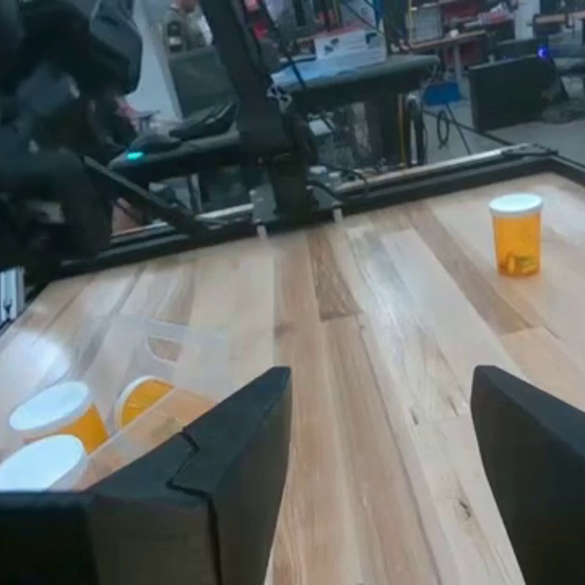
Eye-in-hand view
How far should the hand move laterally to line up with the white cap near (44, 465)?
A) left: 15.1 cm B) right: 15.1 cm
A)

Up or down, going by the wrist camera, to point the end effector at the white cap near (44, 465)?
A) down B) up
A)

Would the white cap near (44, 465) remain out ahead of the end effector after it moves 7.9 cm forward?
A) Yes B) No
A)

